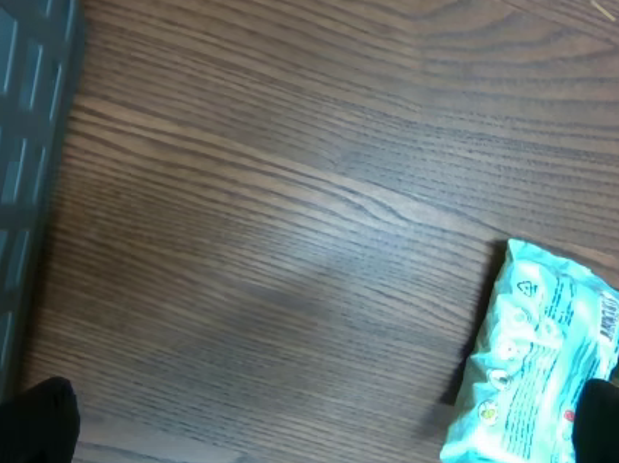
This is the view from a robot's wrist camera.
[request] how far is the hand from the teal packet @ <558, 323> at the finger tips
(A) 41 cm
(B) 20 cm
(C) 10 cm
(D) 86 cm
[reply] (B)
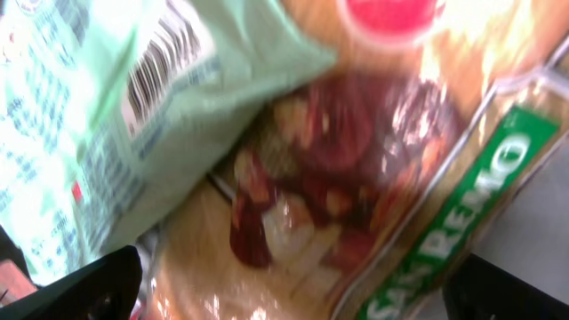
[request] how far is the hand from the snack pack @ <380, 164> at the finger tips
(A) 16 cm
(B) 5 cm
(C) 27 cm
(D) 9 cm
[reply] (B)
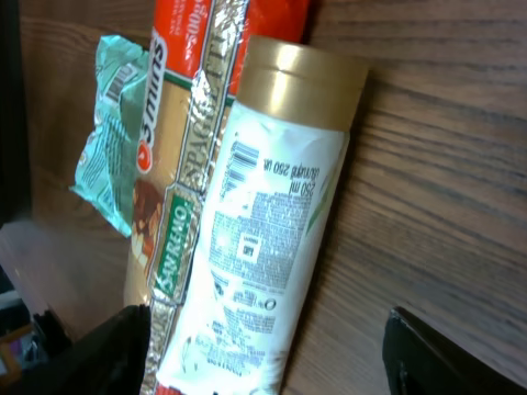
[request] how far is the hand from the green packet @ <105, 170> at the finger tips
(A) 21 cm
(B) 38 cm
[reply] (A)
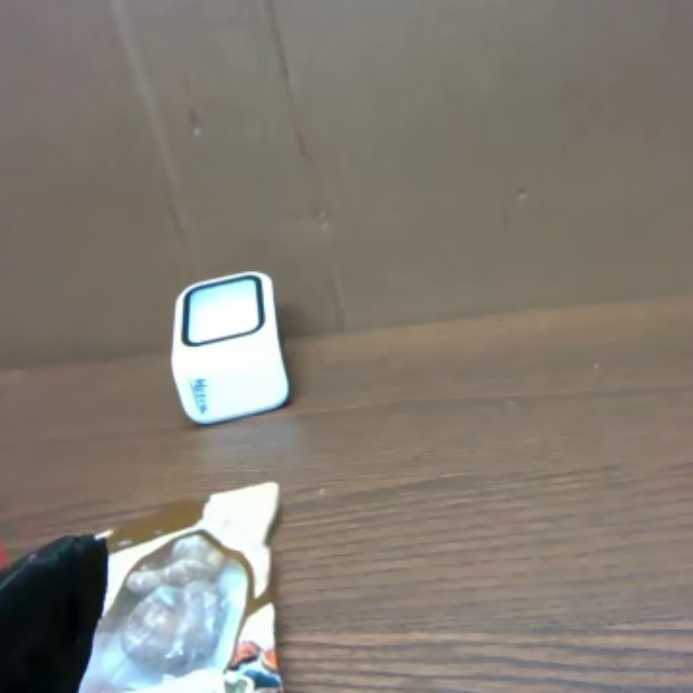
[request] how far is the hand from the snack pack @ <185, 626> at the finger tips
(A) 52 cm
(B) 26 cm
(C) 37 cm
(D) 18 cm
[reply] (B)
